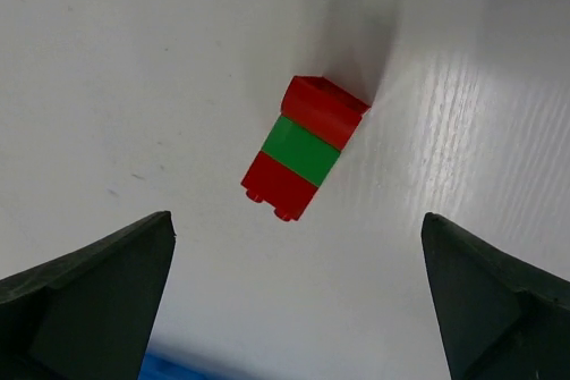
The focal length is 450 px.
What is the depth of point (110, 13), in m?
0.265
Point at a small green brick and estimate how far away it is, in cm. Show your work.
Pixel: (292, 145)
Endpoints: (270, 132), (330, 170)
Size in pixels = √((330 - 270)² + (170 - 132)²) = 71 px
True size ≈ 3.1 cm
Depth = focal length × true size / size in pixels = 450 × 3.1 / 71 = 19.6 cm
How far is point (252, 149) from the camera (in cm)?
27.5
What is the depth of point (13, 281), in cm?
9.0
